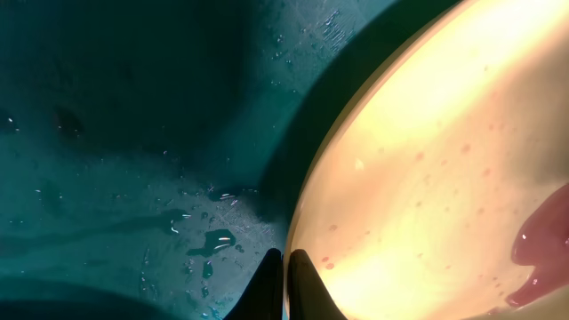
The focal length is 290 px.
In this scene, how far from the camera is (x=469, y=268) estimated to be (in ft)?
0.435

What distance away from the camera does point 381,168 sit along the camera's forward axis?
0.100 metres

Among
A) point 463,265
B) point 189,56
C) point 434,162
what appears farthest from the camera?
point 463,265

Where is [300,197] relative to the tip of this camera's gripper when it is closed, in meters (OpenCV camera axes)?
(0.006, -0.021, 0.007)

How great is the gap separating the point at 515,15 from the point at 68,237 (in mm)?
158

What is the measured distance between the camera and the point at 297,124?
9.0 centimetres

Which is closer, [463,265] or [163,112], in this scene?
[163,112]

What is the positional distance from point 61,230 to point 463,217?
0.149 m

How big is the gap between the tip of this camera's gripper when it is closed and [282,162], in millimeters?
33

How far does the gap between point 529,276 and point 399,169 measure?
0.356 ft

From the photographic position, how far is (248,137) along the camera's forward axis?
0.090m

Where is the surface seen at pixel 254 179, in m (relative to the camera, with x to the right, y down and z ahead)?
(-0.010, 0.006, 0.097)

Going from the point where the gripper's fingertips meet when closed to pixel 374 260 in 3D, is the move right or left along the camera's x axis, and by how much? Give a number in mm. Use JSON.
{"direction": "right", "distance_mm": 37}

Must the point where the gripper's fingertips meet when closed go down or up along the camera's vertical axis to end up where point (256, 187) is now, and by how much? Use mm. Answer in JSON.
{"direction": "up", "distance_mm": 25}

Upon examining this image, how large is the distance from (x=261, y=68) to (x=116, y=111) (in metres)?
0.042

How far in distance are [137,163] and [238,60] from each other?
44 millimetres

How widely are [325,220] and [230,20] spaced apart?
0.072 meters

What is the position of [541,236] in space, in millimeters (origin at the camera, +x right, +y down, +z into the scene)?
(119, 35, 133)

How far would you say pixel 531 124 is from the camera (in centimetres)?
10.4

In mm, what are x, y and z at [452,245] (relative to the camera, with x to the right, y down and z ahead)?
(72, 37, 124)

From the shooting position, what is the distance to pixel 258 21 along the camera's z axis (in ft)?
0.246

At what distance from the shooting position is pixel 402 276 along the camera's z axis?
0.126m

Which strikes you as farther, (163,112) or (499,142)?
(499,142)

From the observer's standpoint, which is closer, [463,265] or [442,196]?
[442,196]

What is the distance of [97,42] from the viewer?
0.072 metres

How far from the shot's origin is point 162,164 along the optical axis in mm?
89

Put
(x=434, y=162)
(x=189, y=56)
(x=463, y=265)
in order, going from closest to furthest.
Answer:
1. (x=189, y=56)
2. (x=434, y=162)
3. (x=463, y=265)
